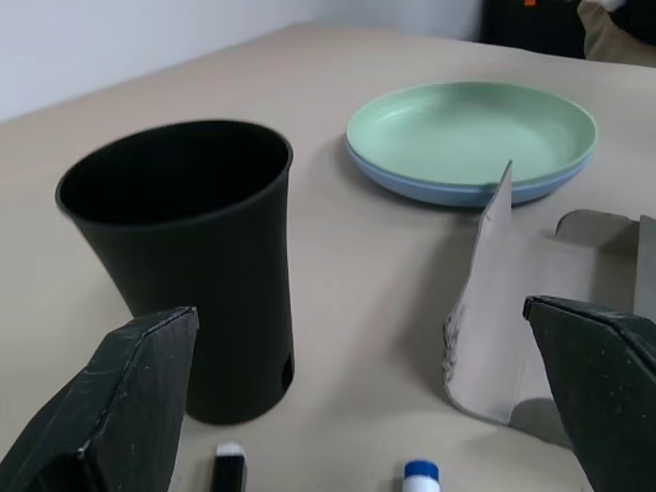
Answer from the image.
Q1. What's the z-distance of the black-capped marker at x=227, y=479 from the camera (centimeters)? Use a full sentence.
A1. The black-capped marker at x=227, y=479 has a depth from the camera of 17.6 cm.

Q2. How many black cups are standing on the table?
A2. One

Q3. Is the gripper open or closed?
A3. Open

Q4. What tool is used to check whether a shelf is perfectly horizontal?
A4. A spirit level

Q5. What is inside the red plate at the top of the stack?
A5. The top plate is light green, not red, and it's empty

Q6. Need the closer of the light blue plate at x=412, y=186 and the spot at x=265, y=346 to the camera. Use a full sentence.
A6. Out of the light blue plate at x=412, y=186 and the spot at x=265, y=346, closest to the camera is the spot at x=265, y=346.

